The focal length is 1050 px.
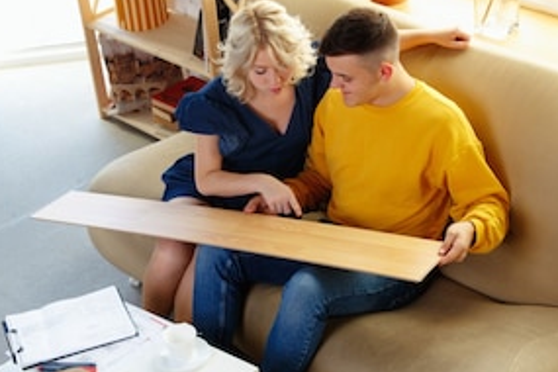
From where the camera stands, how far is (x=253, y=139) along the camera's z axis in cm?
271

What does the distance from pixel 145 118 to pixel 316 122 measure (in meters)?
1.70

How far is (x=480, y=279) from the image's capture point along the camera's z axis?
2597 millimetres

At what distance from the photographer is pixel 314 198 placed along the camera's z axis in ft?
9.11

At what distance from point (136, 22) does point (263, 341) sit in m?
1.82

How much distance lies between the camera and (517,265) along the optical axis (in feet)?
8.28

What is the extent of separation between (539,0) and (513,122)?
94cm

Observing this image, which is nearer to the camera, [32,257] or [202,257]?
[202,257]

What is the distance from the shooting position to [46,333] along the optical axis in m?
2.38

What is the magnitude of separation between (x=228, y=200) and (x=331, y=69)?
55cm

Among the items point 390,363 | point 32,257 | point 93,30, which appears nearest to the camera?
point 390,363

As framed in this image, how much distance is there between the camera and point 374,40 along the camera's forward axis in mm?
2391

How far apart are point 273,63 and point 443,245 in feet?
1.96

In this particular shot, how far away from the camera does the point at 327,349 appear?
245cm

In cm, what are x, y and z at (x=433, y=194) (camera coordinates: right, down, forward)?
(37, 2, 255)

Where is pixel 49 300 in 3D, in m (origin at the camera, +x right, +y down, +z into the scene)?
(-0.72, 0.36, 3.27)

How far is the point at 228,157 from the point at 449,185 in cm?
60

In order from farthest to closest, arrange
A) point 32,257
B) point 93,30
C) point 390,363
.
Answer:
point 93,30, point 32,257, point 390,363

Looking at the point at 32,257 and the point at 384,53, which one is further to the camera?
the point at 32,257

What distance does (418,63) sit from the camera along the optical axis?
274cm

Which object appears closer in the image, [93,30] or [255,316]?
[255,316]

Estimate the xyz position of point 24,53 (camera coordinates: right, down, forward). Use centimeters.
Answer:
(-119, -62, 490)

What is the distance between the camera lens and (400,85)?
2488mm
